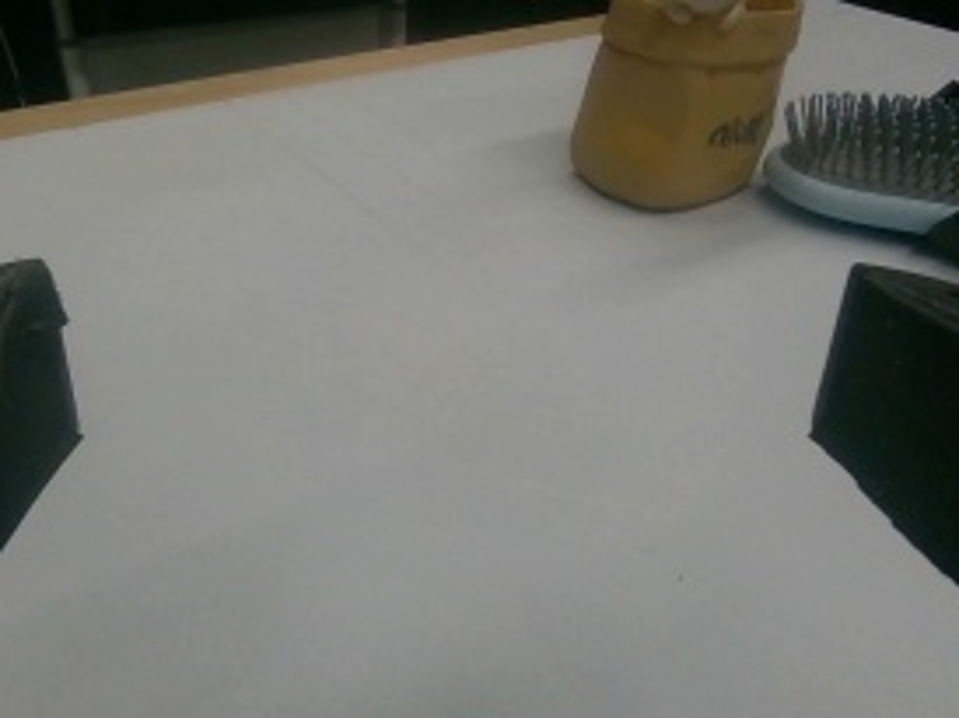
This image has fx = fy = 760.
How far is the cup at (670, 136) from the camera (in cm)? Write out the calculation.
Real size ~ 7.2 cm
Opposite edges: (650, 208), (703, 19)
Apparent size = sqrt((703 - 650)**2 + (208 - 19)**2) = 196 px
Distance from the camera = focal length * real size / apparent size = 760 * 7.2 / 196 = 27.9 cm
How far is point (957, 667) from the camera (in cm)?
15.5
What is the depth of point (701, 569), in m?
0.172
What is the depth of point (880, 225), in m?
0.301
